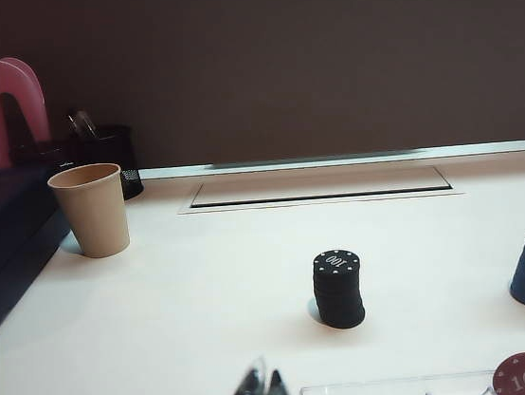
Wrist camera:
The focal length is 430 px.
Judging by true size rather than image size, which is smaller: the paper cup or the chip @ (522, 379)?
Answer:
chip
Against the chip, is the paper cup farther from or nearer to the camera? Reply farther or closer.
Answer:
farther
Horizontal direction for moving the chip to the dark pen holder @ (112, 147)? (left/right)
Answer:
left
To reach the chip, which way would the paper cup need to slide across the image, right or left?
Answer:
right
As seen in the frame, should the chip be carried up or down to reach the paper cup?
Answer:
up
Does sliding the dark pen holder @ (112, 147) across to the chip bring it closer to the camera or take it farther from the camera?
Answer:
closer
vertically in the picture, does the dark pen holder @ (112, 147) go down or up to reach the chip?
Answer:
down
